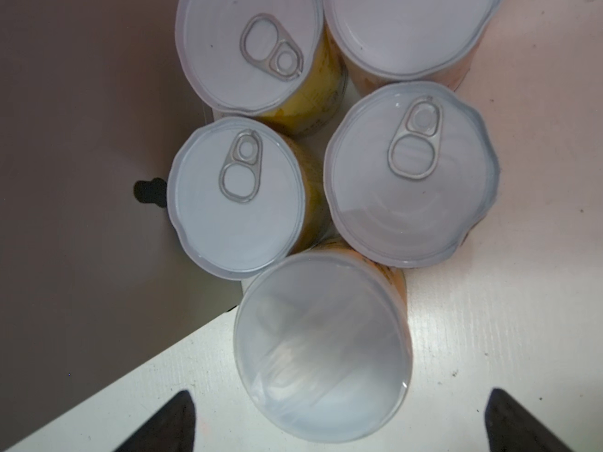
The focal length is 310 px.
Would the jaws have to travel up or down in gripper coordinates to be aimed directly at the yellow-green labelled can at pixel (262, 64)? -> up
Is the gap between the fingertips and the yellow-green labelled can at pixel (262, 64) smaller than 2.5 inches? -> nope
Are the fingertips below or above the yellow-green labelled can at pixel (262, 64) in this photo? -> below
